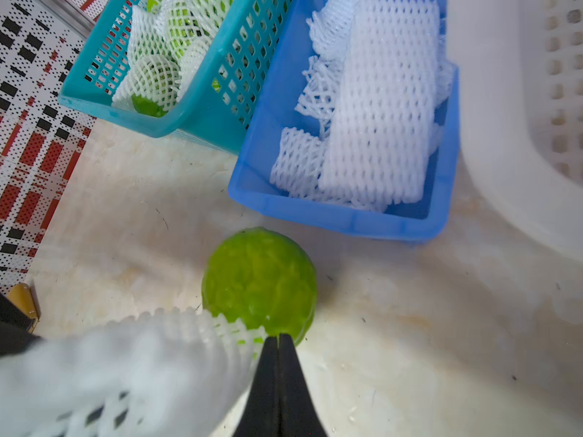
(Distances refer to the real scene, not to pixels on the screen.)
From point (307,42) to point (464,413) it is 26.5 cm.
Of point (456,404) and point (435,34), the shallower in depth is point (456,404).
Point (463,393) lies at roughly 13.9 cm from the camera.
